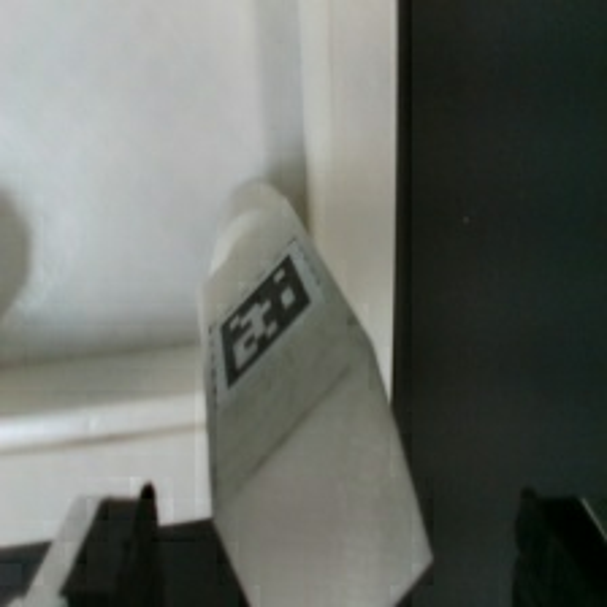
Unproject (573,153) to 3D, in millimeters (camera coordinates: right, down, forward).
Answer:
(108, -33, 175)

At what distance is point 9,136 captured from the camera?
5.76 inches

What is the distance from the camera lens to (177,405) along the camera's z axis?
0.145m

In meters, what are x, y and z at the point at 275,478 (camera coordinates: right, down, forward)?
(-0.006, 0.017, 0.072)

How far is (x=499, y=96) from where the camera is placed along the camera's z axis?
0.167 m

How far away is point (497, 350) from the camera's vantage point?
0.618 feet

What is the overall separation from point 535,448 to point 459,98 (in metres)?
0.102

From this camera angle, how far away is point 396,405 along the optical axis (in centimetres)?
18.8

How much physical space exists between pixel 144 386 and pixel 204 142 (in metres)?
0.053

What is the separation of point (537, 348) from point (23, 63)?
0.690ft

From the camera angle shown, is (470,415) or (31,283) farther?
(470,415)

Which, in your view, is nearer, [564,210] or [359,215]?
[359,215]

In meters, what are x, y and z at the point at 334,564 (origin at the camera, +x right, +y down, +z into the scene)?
(0.005, 0.027, 0.076)

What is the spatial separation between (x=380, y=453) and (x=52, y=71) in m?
0.134

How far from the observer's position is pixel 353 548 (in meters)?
0.076

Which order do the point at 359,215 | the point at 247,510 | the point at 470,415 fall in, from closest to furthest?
the point at 247,510 < the point at 359,215 < the point at 470,415

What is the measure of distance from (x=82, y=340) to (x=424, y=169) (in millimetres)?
136

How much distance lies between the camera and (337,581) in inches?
3.02

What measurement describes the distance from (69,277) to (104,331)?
0.016 m

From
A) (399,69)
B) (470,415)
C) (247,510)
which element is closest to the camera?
(247,510)

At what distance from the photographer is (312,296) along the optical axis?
0.091 m

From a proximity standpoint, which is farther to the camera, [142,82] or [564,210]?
[564,210]

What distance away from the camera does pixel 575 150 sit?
175mm
